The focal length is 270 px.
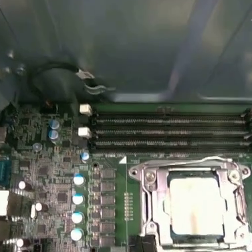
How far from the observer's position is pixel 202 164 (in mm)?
222

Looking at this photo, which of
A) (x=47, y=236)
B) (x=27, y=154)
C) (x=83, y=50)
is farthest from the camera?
(x=27, y=154)

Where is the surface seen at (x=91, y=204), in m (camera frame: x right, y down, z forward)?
(-0.028, 0.063, 0.211)

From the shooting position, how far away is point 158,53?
0.184 metres

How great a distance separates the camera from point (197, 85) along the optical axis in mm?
222

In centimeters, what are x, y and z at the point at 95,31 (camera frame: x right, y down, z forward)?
(-1.8, -5.7, 16.4)

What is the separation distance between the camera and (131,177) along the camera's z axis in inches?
8.64

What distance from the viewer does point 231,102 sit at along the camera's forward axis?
24.5 centimetres

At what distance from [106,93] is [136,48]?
0.064 m

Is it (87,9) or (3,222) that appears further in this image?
(3,222)

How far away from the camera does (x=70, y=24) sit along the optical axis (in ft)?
0.517

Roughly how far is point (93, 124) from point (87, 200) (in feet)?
0.204

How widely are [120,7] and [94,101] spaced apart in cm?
10.7

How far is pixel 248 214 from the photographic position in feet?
0.695

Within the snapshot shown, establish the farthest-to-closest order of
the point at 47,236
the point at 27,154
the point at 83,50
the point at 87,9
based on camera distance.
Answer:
the point at 27,154
the point at 47,236
the point at 83,50
the point at 87,9

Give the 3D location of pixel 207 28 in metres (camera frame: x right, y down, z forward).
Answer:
(0.048, -0.057, 0.159)

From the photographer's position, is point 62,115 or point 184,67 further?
point 62,115

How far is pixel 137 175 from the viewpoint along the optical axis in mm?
219

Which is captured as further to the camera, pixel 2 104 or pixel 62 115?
pixel 62 115

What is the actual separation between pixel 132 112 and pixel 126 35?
3.29 inches

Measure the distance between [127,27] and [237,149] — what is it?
143mm

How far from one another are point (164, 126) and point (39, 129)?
0.109m

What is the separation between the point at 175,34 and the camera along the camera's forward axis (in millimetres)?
165
